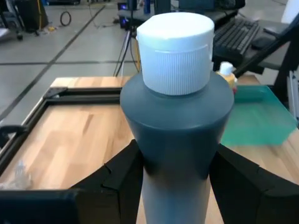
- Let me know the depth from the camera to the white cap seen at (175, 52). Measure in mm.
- Close to 62 mm.
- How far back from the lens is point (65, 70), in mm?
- Its depth is about 2651 mm.
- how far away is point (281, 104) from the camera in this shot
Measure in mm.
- The camera is 511 mm from point (281, 104).
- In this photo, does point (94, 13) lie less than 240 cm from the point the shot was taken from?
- No.
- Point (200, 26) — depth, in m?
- The depth is 0.066 m.
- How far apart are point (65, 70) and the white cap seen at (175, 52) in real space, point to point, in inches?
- I'd say 112.6 in.
